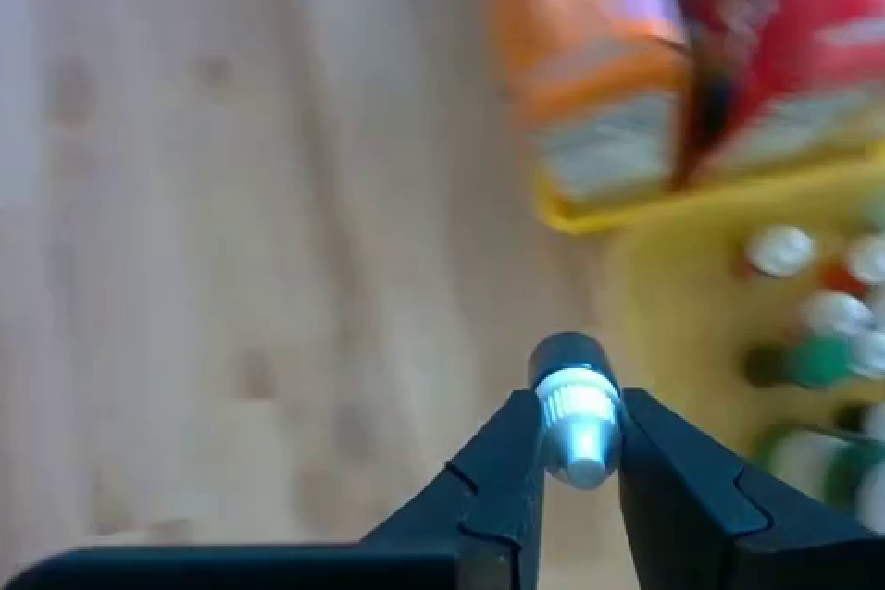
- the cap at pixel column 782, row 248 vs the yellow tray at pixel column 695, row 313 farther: yellow tray
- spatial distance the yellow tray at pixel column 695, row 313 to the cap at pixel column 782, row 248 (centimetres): 5
